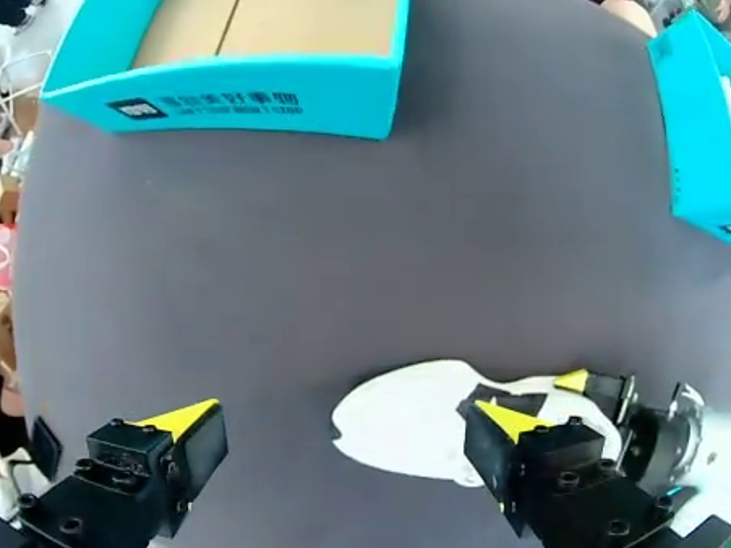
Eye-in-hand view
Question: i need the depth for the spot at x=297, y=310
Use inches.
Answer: 13.5 inches from the camera.

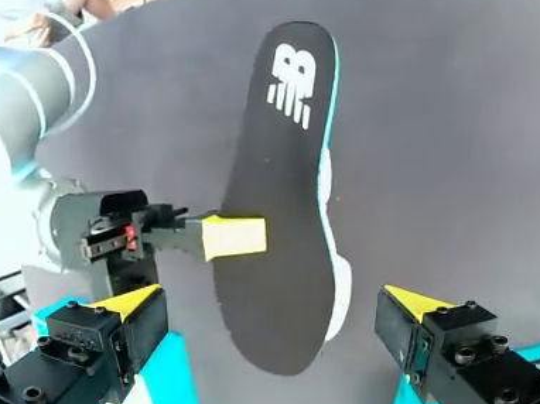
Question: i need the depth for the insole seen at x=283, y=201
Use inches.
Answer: 7.5 inches from the camera.

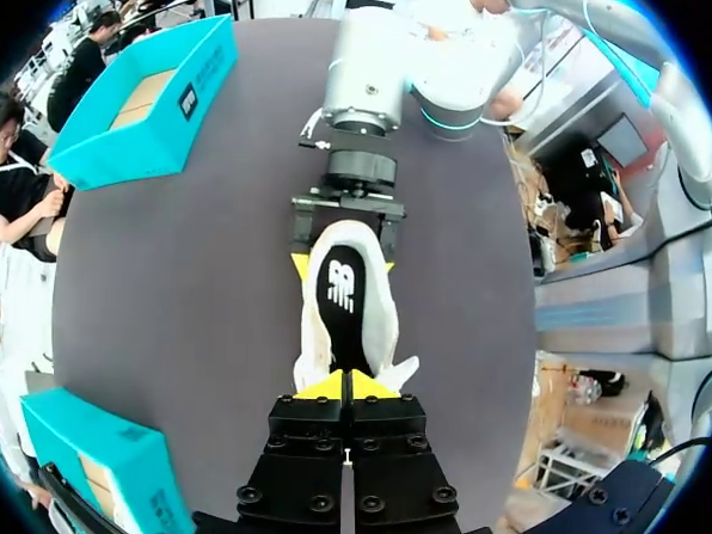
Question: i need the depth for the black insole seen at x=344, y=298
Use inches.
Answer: 11.6 inches from the camera.

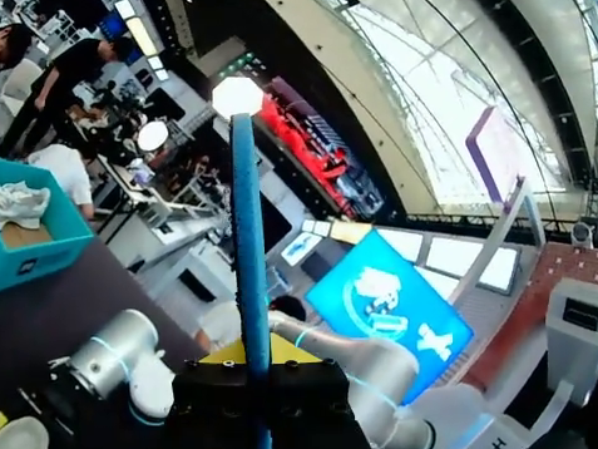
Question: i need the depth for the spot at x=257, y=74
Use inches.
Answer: 220.7 inches from the camera.

